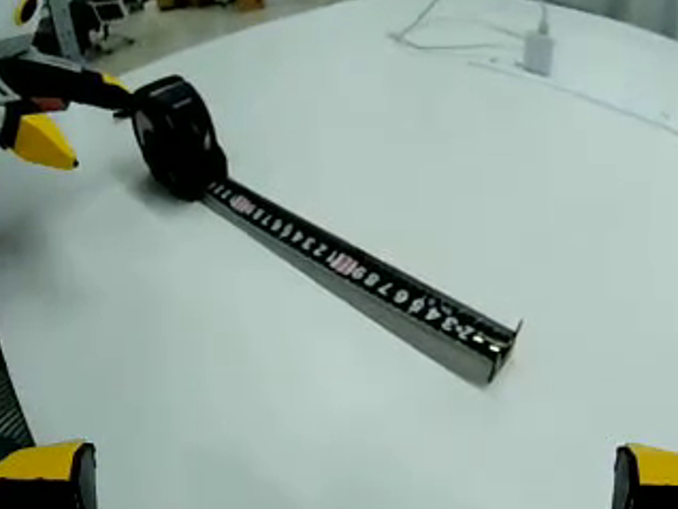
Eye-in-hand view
Given the blade at (361, 275) and the case at (182, 137), the farther one from the lens is the case.
The vector from the spot at pixel (133, 452) to the case at (182, 137) has a length of 21 cm.
From the spot at pixel (474, 354) to the spot at pixel (672, 309) it is 14 cm.
Out of the spot at pixel (474, 354) and the spot at pixel (384, 141), closest to the camera is the spot at pixel (474, 354).
Seen from the camera, the spot at pixel (357, 248) lies at a depth of 25 cm.
Relative to the camera, the spot at pixel (627, 165) sits at a depth of 33 cm.
The camera sees the spot at pixel (672, 309) at a depth of 22 cm.
